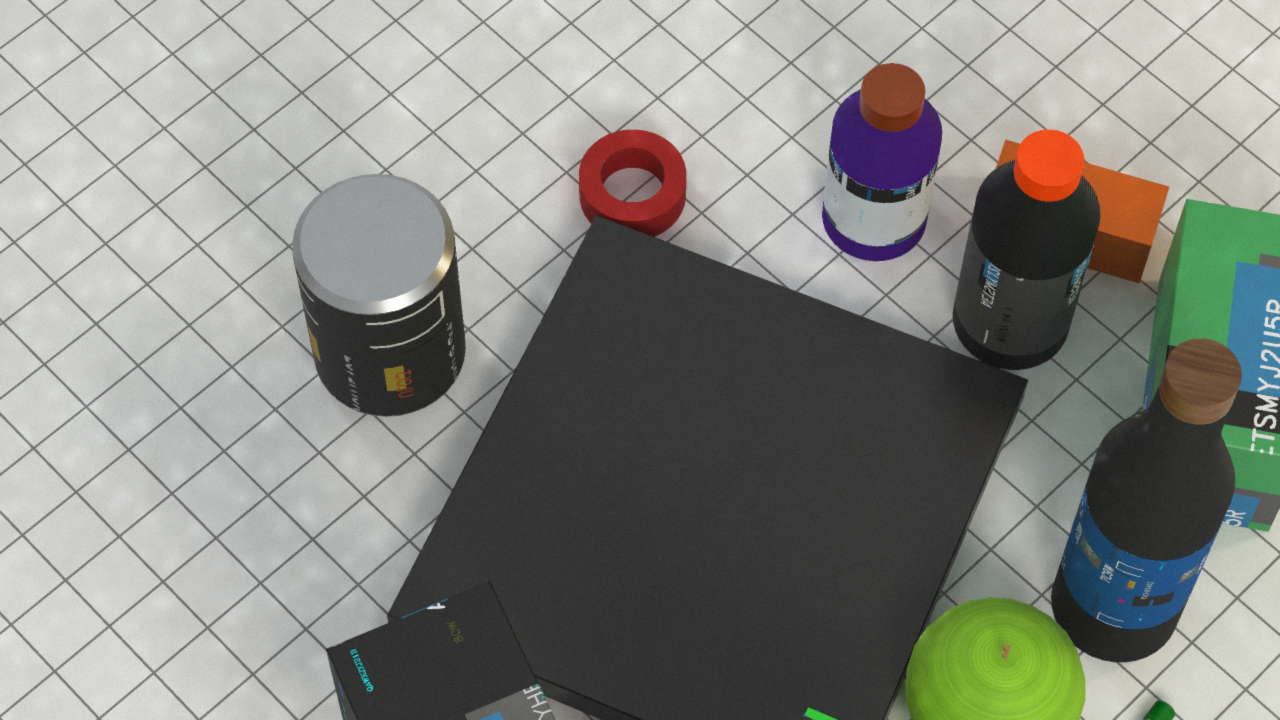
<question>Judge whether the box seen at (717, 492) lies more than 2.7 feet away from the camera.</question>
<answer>yes</answer>
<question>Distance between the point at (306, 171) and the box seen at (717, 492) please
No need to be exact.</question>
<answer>about 1 foot</answer>
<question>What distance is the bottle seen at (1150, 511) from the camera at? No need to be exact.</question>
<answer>about 4 feet</answer>
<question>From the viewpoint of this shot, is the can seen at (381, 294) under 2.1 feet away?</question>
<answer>no</answer>
